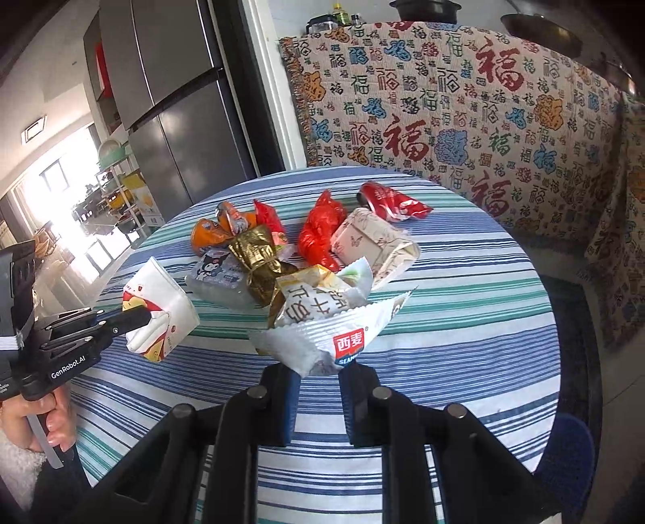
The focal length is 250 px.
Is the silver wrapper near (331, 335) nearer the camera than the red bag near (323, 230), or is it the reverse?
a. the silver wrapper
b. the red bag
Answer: a
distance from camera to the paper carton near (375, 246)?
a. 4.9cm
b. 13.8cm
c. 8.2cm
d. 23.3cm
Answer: d
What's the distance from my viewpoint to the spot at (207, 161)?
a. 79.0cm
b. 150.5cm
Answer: a
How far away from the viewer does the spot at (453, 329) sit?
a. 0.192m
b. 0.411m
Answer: a
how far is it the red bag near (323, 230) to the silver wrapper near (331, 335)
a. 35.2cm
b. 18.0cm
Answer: b
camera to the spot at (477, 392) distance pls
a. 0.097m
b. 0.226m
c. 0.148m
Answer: c
